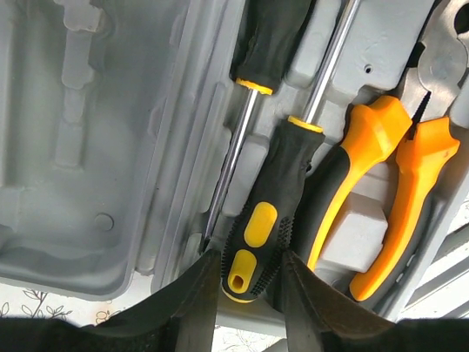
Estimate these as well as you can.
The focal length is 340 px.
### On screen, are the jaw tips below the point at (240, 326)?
no

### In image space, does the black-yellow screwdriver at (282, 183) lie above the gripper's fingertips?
yes

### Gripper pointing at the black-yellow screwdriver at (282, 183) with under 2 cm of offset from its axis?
no

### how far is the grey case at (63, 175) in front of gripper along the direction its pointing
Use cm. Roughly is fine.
2 cm

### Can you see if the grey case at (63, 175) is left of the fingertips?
yes

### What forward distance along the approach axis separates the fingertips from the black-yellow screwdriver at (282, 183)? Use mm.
13 mm

